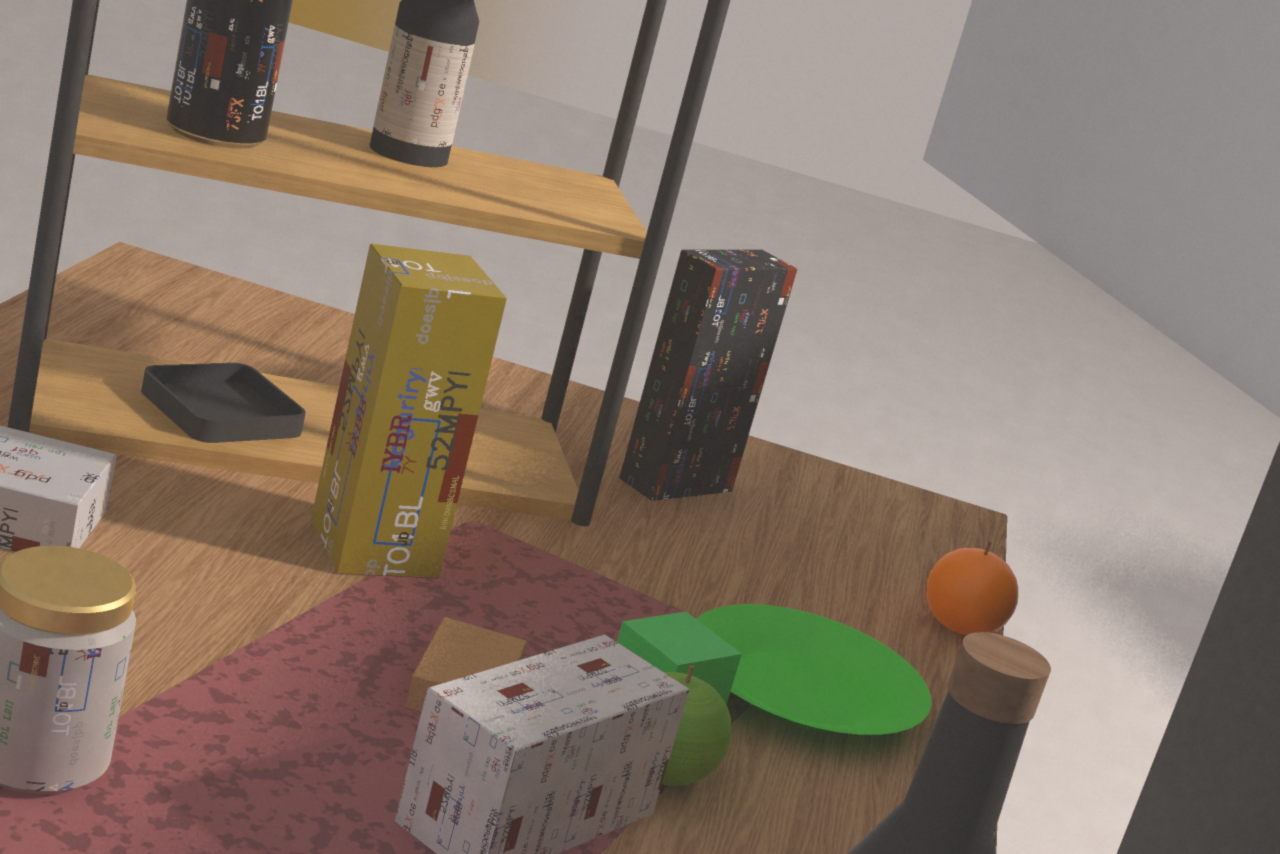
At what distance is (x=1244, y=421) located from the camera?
4385 mm

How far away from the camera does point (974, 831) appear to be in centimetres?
66.8

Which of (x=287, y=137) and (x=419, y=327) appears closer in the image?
(x=419, y=327)

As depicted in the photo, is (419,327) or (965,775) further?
(419,327)

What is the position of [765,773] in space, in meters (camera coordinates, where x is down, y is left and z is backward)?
(0.201, -0.073, -1.168)

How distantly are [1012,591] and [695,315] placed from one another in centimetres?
29.9

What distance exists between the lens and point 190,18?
1.289 metres

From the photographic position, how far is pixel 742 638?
51.29 inches

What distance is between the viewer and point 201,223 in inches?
150.71

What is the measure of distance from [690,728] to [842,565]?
41.1cm

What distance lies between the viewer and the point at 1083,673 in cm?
293.1

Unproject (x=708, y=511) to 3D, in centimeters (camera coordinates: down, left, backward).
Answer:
(6.4, -5.2, -151.3)

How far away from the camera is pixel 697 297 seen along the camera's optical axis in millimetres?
1454

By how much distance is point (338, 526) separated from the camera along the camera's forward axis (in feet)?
4.163

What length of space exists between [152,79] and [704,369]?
3552 millimetres

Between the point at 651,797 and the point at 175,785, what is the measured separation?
0.252 metres

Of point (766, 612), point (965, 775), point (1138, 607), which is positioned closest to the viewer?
point (965, 775)

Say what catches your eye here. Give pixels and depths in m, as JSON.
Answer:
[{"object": "jar", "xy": [61, 665], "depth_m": 0.938}, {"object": "plate", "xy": [819, 671], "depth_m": 1.299}]
